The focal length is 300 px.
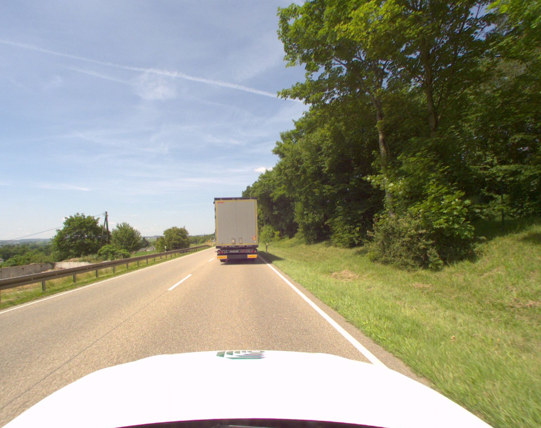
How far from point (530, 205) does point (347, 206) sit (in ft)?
33.2

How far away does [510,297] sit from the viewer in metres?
7.12

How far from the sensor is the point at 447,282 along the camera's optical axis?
930 centimetres

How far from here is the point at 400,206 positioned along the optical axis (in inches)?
546

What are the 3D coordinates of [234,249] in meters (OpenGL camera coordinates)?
(-2.55, -2.42, -20.37)

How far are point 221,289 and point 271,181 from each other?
142 feet

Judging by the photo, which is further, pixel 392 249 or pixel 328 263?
pixel 328 263

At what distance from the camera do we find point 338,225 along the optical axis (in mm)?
25289

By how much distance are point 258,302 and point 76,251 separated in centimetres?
4777

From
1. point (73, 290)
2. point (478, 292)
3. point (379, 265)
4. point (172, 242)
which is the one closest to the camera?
point (478, 292)

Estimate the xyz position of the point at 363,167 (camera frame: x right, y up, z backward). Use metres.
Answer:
(6.30, 3.11, -21.92)

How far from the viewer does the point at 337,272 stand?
46.5 feet

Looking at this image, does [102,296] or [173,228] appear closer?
[102,296]

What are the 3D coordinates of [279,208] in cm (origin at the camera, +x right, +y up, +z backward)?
(131, 77, -5189)

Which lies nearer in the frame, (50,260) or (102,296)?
(102,296)

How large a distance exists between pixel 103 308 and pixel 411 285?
8572 mm

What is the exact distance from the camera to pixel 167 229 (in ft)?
146

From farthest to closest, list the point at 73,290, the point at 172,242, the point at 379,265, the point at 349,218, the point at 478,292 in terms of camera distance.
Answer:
the point at 172,242
the point at 349,218
the point at 379,265
the point at 73,290
the point at 478,292

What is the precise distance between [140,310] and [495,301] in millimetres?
7738

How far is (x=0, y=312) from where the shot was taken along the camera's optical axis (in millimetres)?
6657

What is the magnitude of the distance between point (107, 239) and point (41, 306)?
44.9 meters

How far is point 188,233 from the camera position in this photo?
47509 mm

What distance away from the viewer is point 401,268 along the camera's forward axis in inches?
503
